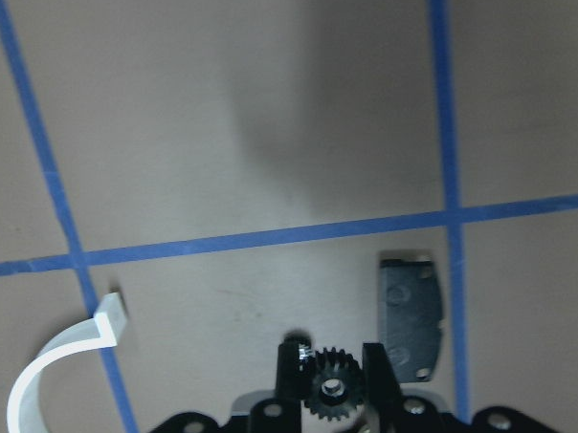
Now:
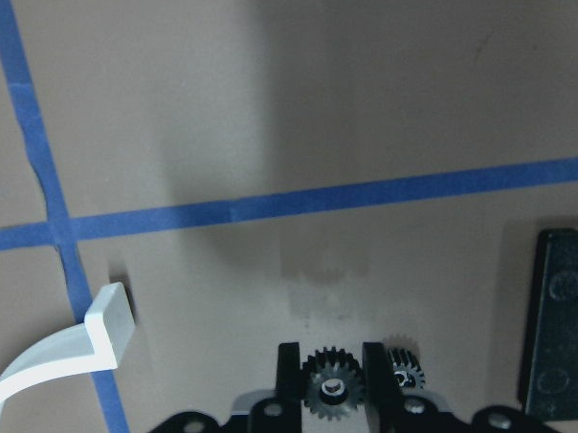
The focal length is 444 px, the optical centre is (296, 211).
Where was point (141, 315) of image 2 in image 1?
[131, 313]
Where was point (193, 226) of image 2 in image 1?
[161, 257]
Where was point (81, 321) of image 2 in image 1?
[91, 317]
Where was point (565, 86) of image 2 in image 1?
[389, 173]
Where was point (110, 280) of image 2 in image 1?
[110, 291]
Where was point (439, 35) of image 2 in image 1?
[308, 144]
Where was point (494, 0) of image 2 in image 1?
[340, 123]
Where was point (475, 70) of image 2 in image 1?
[332, 163]
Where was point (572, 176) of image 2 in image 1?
[400, 226]
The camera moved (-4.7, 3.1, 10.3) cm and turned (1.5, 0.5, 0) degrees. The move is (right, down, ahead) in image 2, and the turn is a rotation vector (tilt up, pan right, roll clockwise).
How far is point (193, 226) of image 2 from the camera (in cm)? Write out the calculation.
Same point in image 1: (161, 257)
Lens distortion: small
With the camera's turn undone = (161, 257) rotated by (-1.5, -0.5, 0) degrees = (156, 269)
Disparity in y = 269 - 226 = 43 px
Pixels from centre = 269 - 211 = 58 px
Depth = (focal length * move down - pixels from centre * move ahead) / disparity = (444 * 3.1 - 58 * 10.3) / 43 = (1376.4 - 597.4) / 43 = 779 / 43 = 18.1 cm
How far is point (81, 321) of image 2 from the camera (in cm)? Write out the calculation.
Same point in image 1: (91, 317)
Lens distortion: small
With the camera's turn undone = (91, 317) rotated by (-1.5, -0.5, 0) degrees = (85, 330)
Disparity in y = 330 - 321 = 9 px, too small to triangulate
Depth by eye: about 19.4 cm
